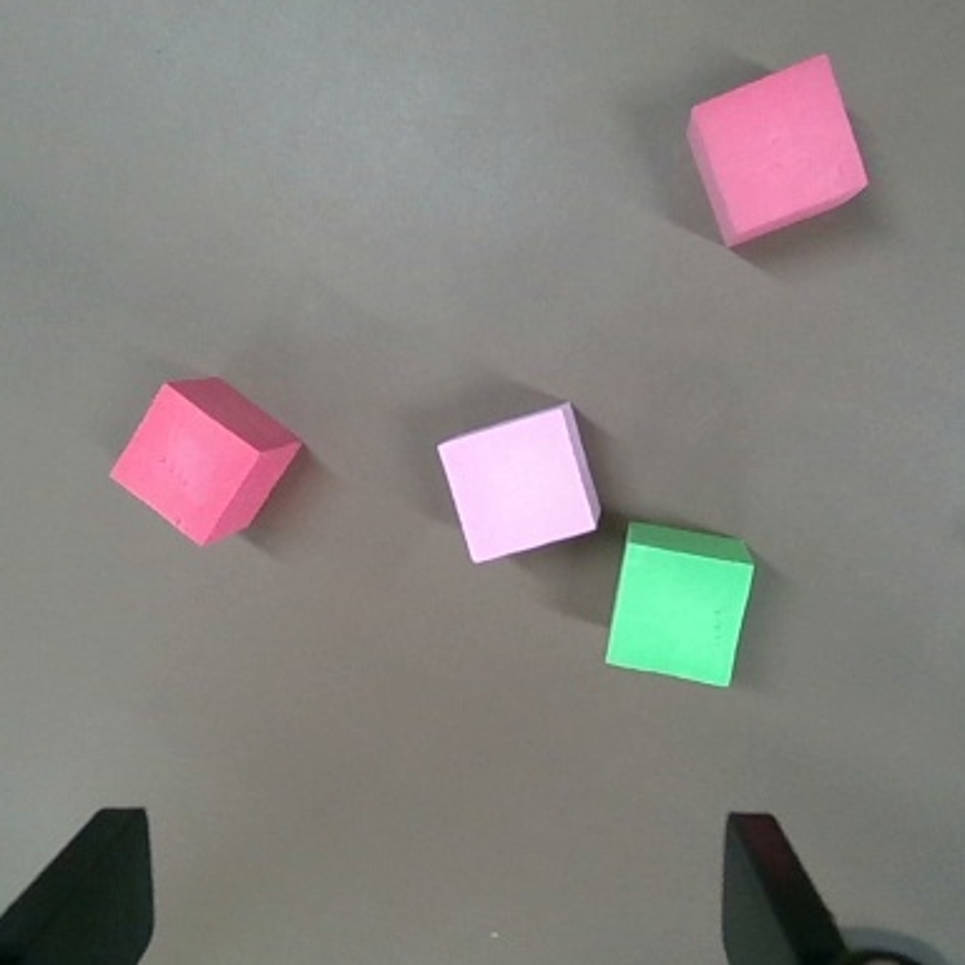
**Question:** Moving leftward in the image from the pale pink foam cube located at <521, 476>, is the gripper heading away from or toward the pink block located at <772, 144>?
1: toward 2: away from
**Answer:** 2

**Question:** If y increases upward from the bottom of the image, is the y of the pink block located at <772, 144> minus the y of the pale pink foam cube located at <521, 476> positive or negative?
1: positive 2: negative
**Answer:** 1

**Question:** To drag the pink block located at <772, 144> toward the centre of the photo, which way should it be pulled, right or left?
1: left 2: right
**Answer:** 1

**Question:** Once the picture is rotated 180 degrees, which would have the smaller top-origin y pixel value, the pink block located at <772, 144> or the pale pink foam cube located at <521, 476>?
1: the pink block 2: the pale pink foam cube
**Answer:** 2

